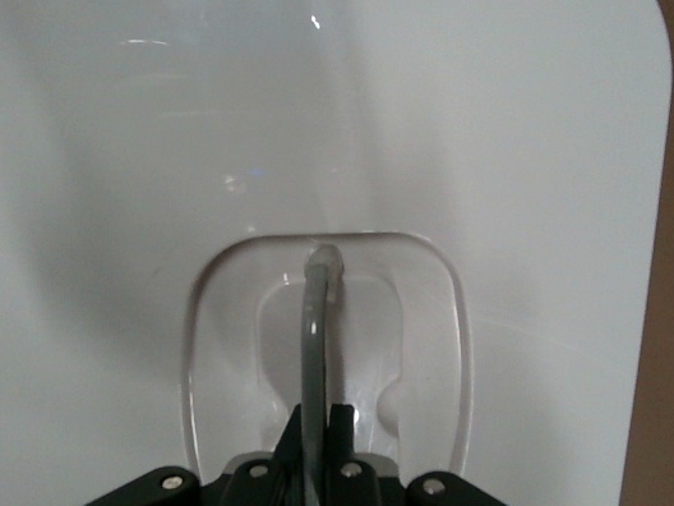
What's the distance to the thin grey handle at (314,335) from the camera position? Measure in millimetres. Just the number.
119
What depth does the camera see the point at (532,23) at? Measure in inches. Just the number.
7
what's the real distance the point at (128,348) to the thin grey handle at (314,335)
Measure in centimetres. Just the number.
8
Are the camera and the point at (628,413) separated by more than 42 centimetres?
no
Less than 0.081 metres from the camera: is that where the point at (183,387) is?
no
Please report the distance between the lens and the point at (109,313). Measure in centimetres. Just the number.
16
